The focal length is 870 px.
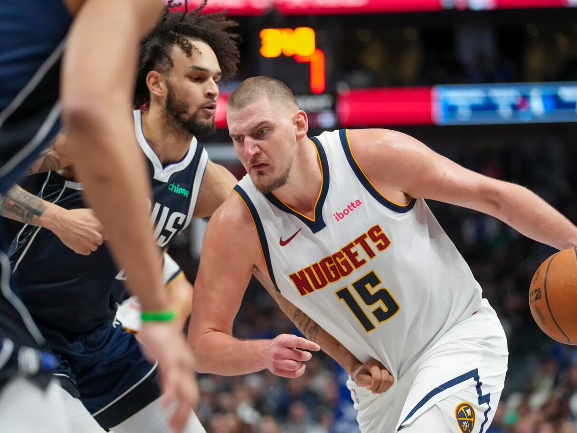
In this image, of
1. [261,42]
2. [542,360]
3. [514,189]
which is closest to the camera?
[514,189]

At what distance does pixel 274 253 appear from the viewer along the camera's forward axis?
3.99 metres

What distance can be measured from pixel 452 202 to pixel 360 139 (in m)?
0.52

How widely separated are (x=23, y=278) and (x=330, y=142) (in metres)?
1.56

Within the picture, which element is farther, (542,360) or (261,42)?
(542,360)

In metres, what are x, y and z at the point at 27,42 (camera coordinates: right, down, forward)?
(-0.51, -0.34, 1.71)

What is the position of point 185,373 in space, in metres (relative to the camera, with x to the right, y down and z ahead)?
(-0.18, 0.27, 1.51)

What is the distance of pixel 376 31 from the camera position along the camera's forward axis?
67.3ft

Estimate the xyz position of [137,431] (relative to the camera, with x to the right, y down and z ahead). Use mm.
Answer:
(-736, 1046, 4211)

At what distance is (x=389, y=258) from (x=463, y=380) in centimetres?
63

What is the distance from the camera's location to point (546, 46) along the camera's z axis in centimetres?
1842

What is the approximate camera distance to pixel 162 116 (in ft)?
14.3

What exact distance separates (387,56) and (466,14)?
7.88 m

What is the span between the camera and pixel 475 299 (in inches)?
164

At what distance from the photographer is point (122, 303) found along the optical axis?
488 centimetres

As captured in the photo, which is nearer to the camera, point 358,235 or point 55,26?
point 55,26

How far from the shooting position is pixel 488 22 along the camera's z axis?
12977 millimetres

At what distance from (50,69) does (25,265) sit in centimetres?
239

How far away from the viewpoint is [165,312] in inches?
61.5

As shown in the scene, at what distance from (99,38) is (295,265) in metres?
2.50

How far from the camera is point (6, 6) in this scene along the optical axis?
1716 mm

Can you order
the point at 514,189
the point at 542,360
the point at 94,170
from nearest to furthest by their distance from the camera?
the point at 94,170 < the point at 514,189 < the point at 542,360
